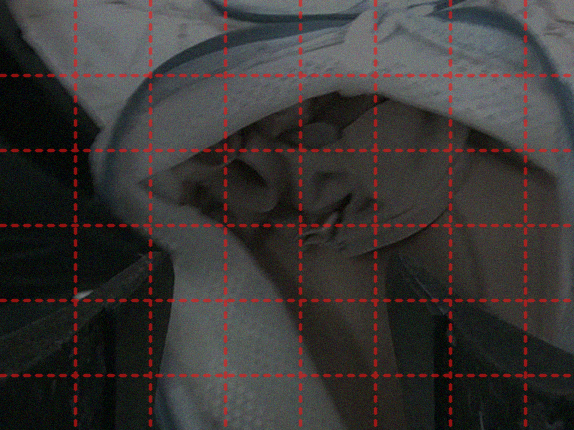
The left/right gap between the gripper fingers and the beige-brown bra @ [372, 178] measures 3.4 cm to the right.
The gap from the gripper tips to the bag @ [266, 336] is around 6.0 cm.
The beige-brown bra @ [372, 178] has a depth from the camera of 21.0 cm.
